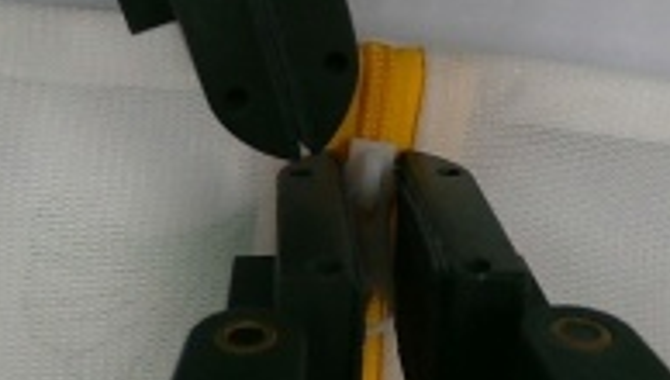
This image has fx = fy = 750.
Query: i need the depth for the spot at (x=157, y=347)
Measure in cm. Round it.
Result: Around 11 centimeters.
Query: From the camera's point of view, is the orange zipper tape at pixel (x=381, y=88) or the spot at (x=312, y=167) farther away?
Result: That would be the orange zipper tape at pixel (x=381, y=88).
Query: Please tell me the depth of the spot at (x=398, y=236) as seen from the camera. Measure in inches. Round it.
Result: About 4 inches.
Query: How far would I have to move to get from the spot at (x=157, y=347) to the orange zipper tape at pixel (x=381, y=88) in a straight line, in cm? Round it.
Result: That's roughly 5 centimeters.
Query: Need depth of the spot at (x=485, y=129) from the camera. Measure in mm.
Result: About 119 millimeters from the camera.
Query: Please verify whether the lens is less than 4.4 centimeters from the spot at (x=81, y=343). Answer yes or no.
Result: No.
